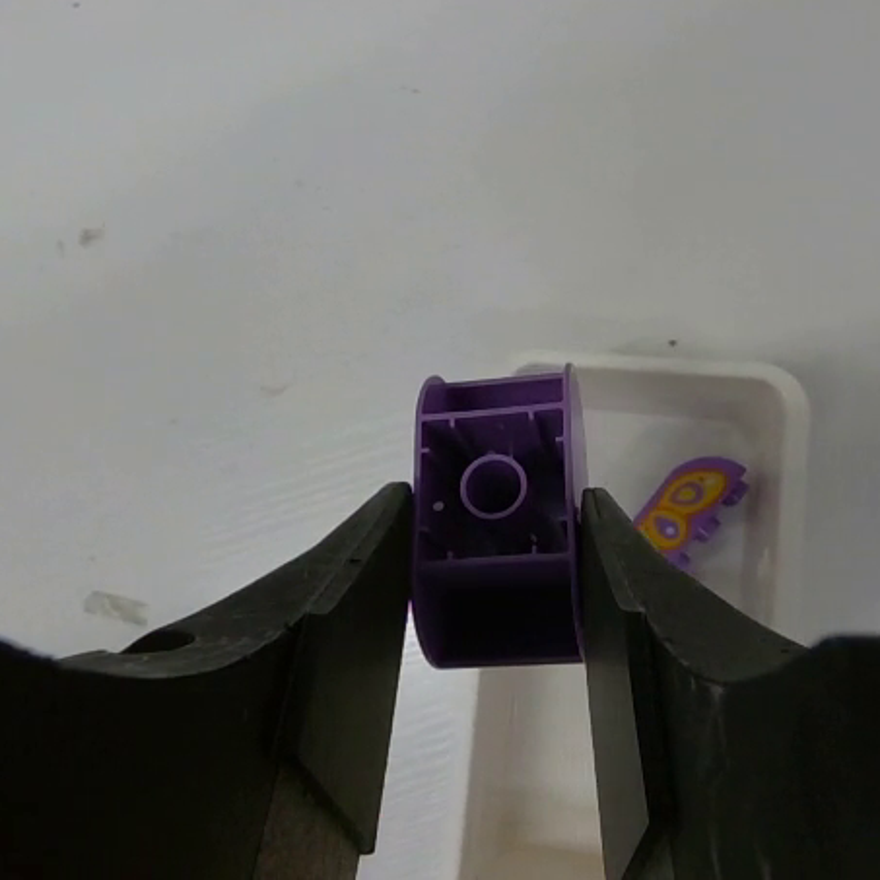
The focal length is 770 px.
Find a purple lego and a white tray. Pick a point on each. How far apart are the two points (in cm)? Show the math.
Purple lego: pixel (498, 447), depth ~ 15.1 cm
White tray: pixel (653, 412), depth ~ 28.9 cm
Gap in the image plane ~ 5.4 cm
Depth gap = 28.9 - 15.1 = 13.8 cm
Total distance = sqrt(gap in the image plane**2 + depth gap**2) = sqrt(5.4**2 + 13.8**2) = 14.8 cm
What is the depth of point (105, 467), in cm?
33.2
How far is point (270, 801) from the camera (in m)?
0.067
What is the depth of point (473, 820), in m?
0.278
